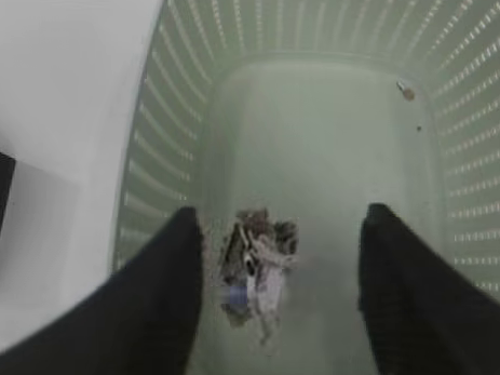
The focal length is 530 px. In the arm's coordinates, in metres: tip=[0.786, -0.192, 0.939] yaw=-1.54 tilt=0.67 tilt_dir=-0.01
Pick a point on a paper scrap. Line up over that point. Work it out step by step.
Paper scrap: pixel (256, 271)
Spot straight below the gripper: (263, 234)
Error right in the picture ≈ -0.003 m
Error up in the picture ≈ -0.018 m
Picture right, in the arm's axes = (cos(yaw), sin(yaw)) = (cos(-1.54), sin(-1.54)) = (0.031, -1.000)
Picture up, in the arm's axes = (-sin(yaw), cos(yaw)) = (1.000, 0.031)
Move = error right × picture right + error up × picture up = -0.003 × (0.031, -1.000) + (-0.018) × (1.000, 0.031) = (-0.018, 0.002) m
Goal = tip + move = (0.786, -0.192) + (-0.018, 0.002) = (0.768, -0.190) m
Distance to move = √((-0.018)² + 0.002²) = 0.018 m
Lined up to begin with (within 0.02 m)? 0.018 < 0.02, so yes
